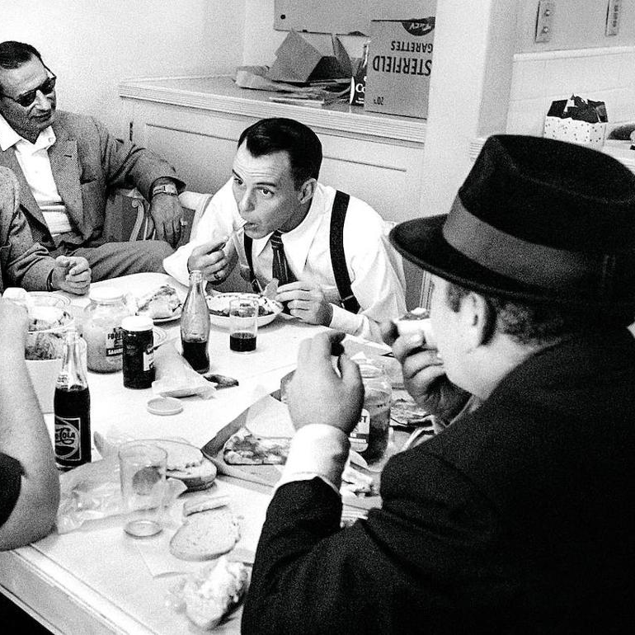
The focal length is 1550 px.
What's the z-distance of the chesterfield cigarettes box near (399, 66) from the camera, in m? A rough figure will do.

4.4

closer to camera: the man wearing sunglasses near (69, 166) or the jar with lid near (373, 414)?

jar with lid

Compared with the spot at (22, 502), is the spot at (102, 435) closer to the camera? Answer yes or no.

No

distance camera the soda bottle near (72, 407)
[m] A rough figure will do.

2.6

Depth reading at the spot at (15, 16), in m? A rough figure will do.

5.0

